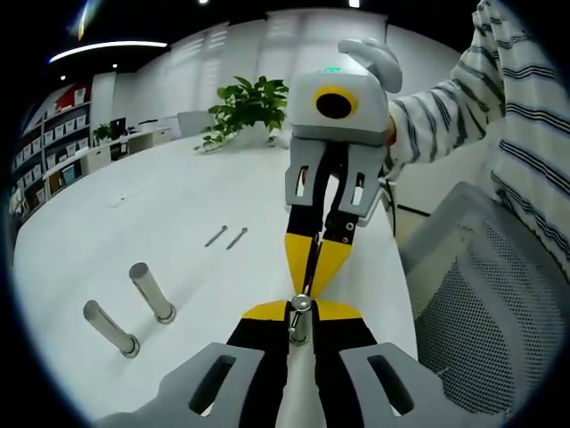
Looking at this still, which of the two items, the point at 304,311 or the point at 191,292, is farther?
the point at 191,292

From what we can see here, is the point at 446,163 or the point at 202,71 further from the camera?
the point at 202,71

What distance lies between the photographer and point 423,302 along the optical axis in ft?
0.716

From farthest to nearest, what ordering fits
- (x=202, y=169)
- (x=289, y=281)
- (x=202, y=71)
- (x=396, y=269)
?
(x=202, y=71), (x=202, y=169), (x=396, y=269), (x=289, y=281)

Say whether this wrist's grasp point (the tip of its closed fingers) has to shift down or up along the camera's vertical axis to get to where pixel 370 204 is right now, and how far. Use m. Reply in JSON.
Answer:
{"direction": "up", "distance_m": 0.069}

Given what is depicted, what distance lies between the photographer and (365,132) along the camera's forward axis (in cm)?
12.1

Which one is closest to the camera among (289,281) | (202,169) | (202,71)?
(289,281)

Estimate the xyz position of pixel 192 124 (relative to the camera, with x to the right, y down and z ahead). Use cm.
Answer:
(-80.0, -71.7, 114.9)

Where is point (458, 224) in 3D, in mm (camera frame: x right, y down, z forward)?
(236, 9, 203)

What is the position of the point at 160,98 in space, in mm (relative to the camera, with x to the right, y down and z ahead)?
(-2886, -2524, 2571)

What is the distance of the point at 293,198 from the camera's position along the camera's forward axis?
0.143 metres

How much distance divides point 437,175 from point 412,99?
2.508m

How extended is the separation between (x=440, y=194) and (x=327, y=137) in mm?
2730

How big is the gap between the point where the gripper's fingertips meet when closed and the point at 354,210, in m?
0.076

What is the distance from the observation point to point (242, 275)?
205 millimetres

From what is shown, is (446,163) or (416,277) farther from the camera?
(446,163)

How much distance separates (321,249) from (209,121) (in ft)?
5.151

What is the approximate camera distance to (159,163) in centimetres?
54.6

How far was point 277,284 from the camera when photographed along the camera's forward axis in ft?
0.662

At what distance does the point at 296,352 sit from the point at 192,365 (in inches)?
4.73

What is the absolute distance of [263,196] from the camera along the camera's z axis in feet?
1.273

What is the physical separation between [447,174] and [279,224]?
264.5cm

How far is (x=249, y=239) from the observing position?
0.867 feet

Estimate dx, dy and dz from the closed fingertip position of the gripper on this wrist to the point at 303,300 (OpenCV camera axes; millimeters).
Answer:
(0, -4, 2)

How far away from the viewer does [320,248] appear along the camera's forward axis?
0.131 m

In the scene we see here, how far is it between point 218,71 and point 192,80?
0.615 m

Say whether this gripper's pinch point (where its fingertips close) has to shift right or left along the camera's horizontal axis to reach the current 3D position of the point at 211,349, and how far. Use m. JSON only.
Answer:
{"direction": "left", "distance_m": 0.036}
